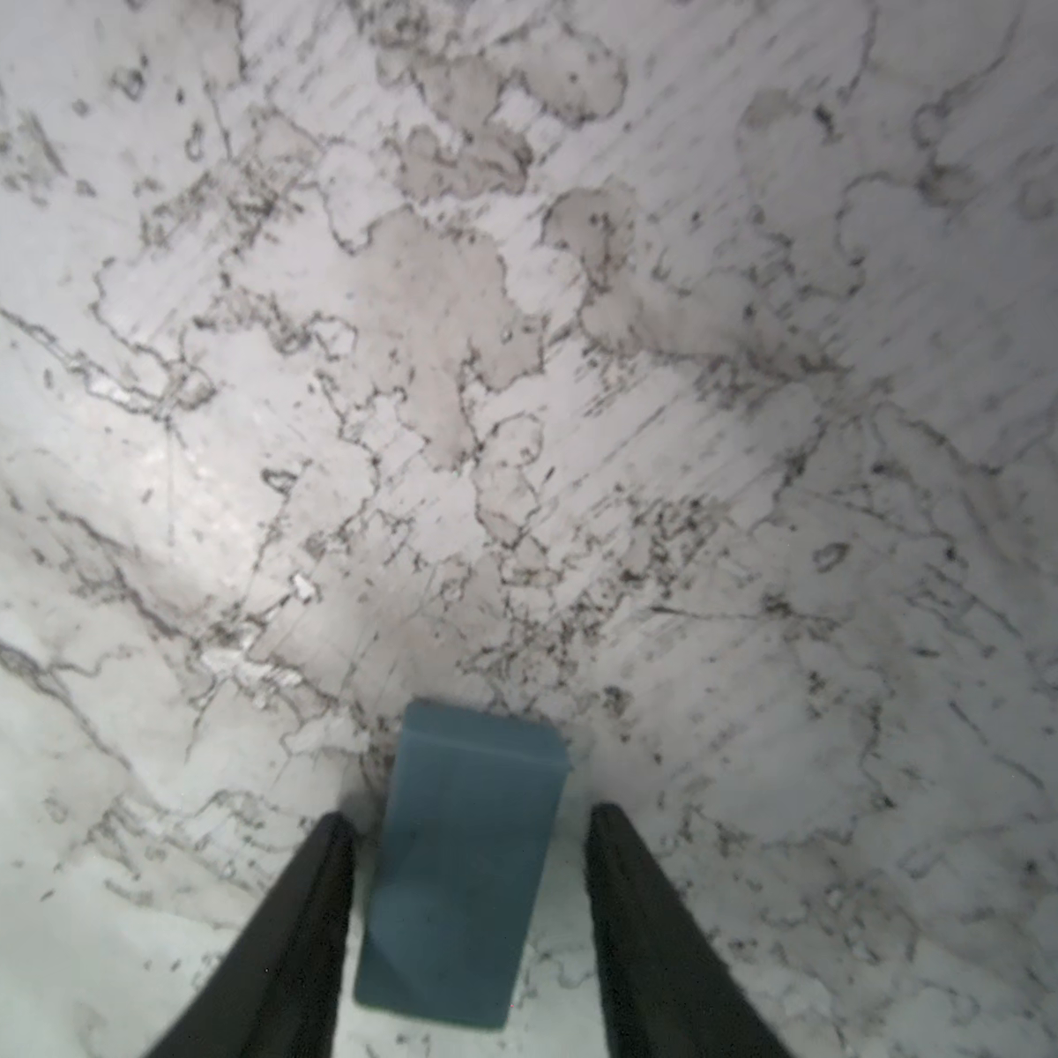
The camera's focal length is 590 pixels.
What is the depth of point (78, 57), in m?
0.08
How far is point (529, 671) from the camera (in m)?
0.09
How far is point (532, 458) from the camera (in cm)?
8.8
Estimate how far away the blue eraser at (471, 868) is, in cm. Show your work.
Real size ≈ 2.4 cm
Edge pixels: (379, 851), (539, 882)
Size in the image = √((539 - 379)² + (882 - 851)²) = 163 px
Depth = focal length × real size / size in the image = 590 × 2.4 / 163 = 8.7 cm
